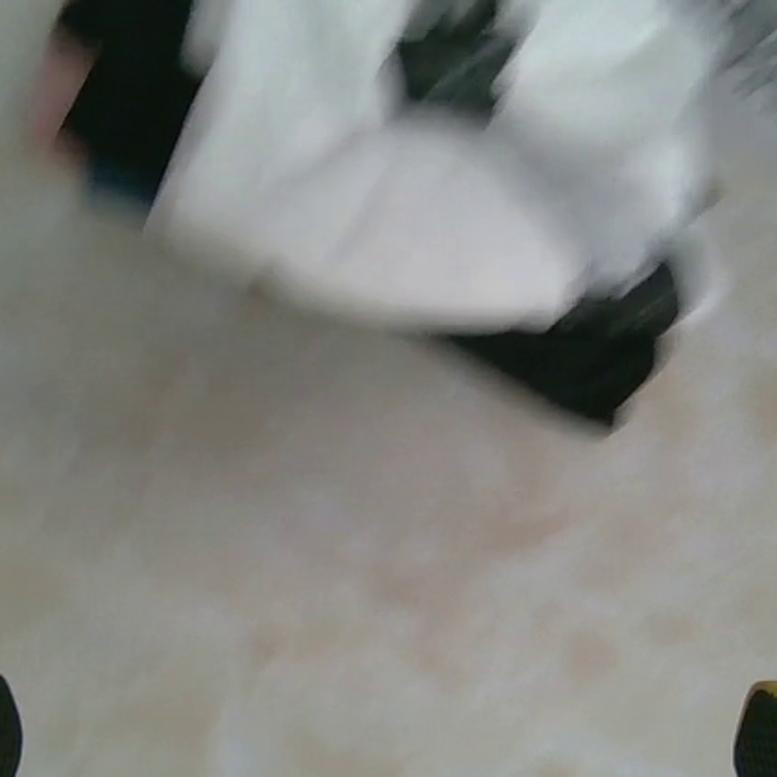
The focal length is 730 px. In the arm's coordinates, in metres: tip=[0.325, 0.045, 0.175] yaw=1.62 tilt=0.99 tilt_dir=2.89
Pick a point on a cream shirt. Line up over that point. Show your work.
Cream shirt: pixel (419, 205)
Spot straight below the gripper: (161, 768)
Gap right in the picture ≈ 0.052 m
Gap up in the picture ≈ 0.181 m
Picture right, in the arm's axes = (cos(yaw), sin(yaw)) = (cos(1.62), sin(1.62)) = (-0.049, 0.999)
Picture up, in the arm's axes = (-sin(yaw), cos(yaw)) = (-0.999, -0.049)
Move = gap right × picture right + gap up × picture up = 0.052 × (-0.049, 0.999) + 0.181 × (-0.999, -0.049) = (-0.183, 0.043) m
New position = tip + move = (0.325, 0.045) + (-0.183, 0.043) = (0.142, 0.088) m
Length of the move = √((-0.183)² + 0.043²) = 0.188 m
Already lined up (within 0.02 m)? 0.188 ≥ 0.02, so no
